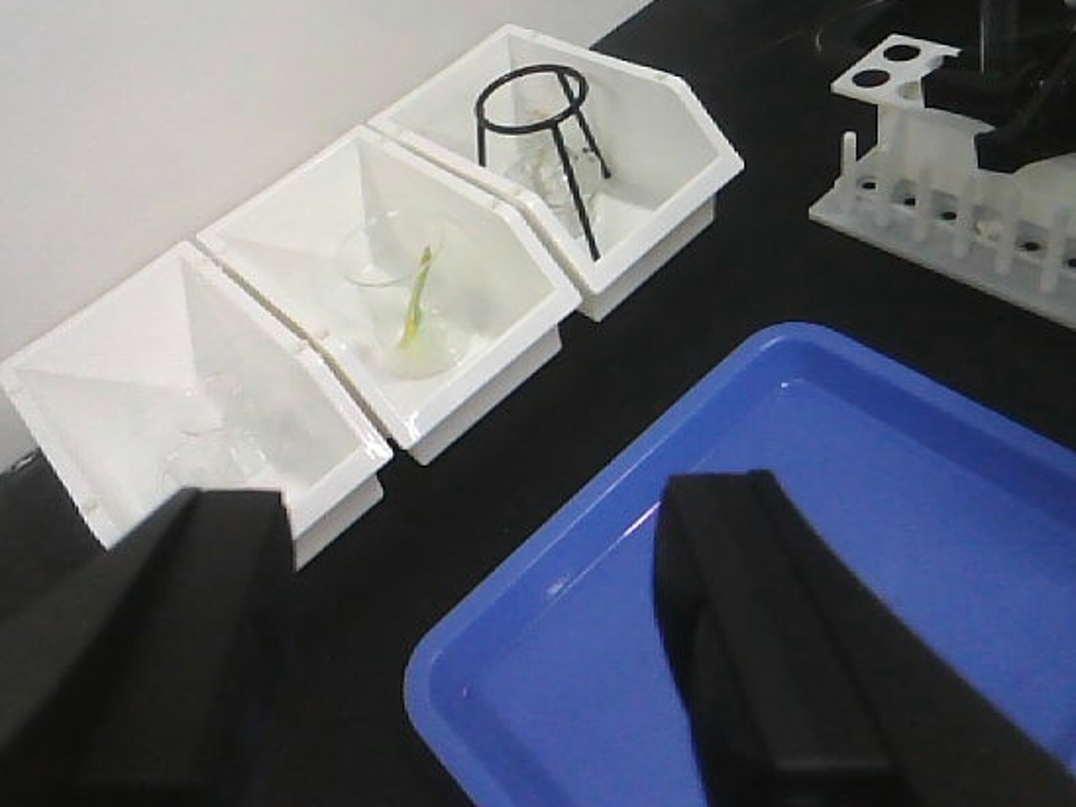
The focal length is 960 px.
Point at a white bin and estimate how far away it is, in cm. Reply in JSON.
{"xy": [173, 350], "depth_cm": 71.5}
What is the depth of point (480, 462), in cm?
62.8
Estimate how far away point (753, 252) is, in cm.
70.2
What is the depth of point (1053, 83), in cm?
47.4
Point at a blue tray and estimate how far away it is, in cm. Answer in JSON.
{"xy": [986, 531], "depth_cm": 51.1}
